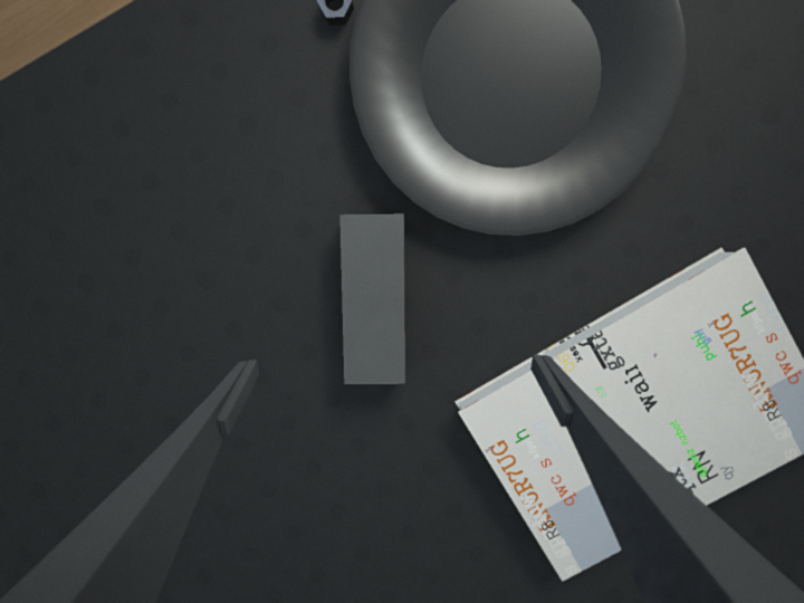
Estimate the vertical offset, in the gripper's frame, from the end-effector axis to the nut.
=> 0.104 meters up
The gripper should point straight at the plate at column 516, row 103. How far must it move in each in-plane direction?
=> 0.067 meters to the right; 0.063 meters up
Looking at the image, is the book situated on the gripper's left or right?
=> right
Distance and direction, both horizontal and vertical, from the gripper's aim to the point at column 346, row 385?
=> 0.029 meters to the left; 0.090 meters down
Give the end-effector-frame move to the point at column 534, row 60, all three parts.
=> 0.076 meters to the right; 0.083 meters up; 0.163 meters forward
